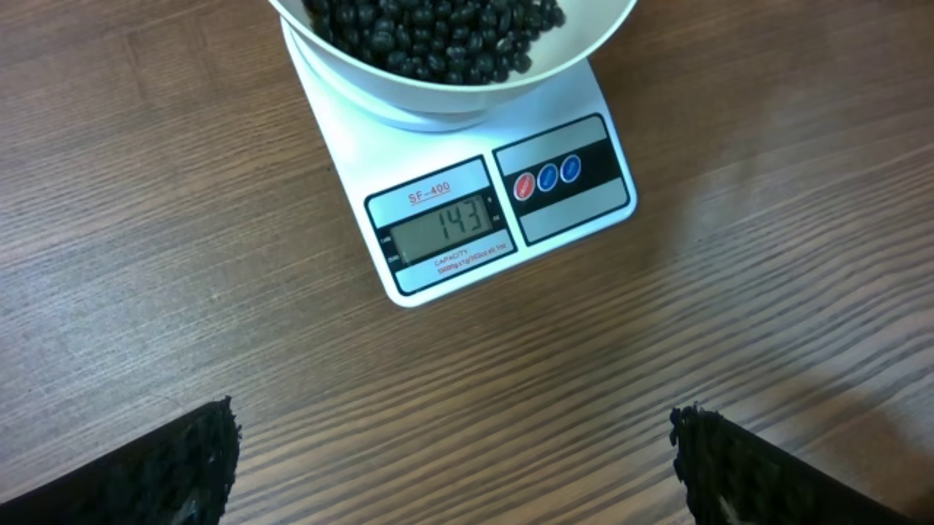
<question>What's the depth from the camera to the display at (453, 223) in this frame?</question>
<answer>Around 251 millimetres.</answer>
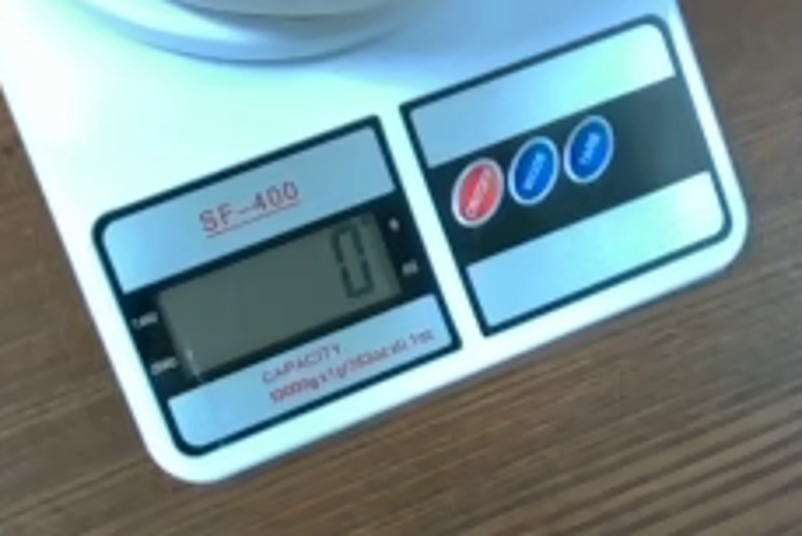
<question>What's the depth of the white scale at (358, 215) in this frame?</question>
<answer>Around 252 millimetres.</answer>
